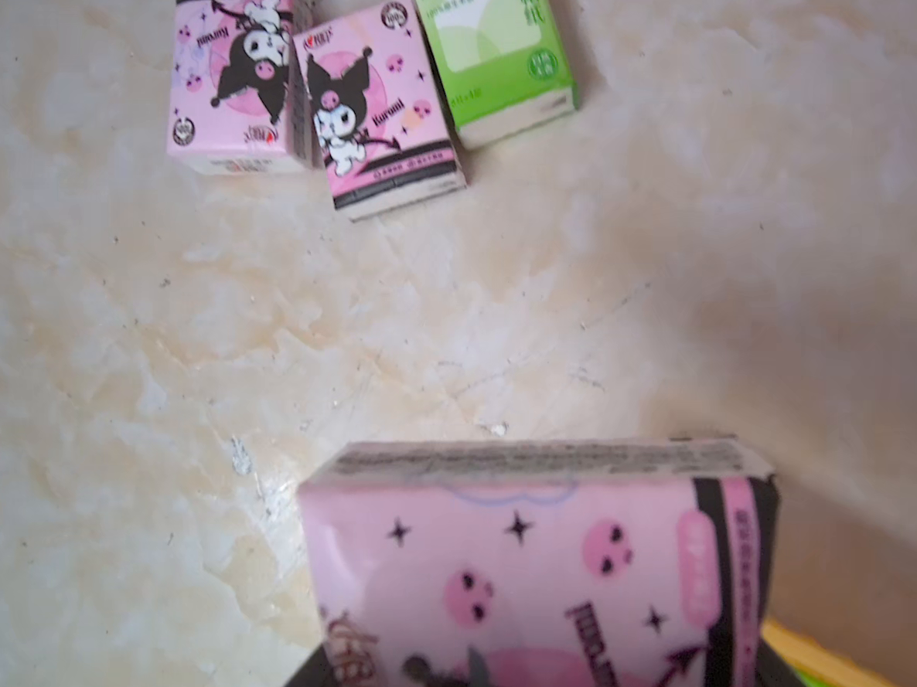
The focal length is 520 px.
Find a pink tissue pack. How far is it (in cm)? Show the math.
Location: (541, 583)
Edges: (322, 625), (759, 619)
Size in pixels = sqrt((759 - 322)^2 + (625 - 619)^2) = 437 px
True size: about 5.9 cm
Distance from the camera = focal length * true size / size in pixels = 520 * 5.9 / 437 = 7.0 cm
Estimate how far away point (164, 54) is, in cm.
25.0
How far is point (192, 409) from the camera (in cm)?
23.9
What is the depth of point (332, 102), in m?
0.218
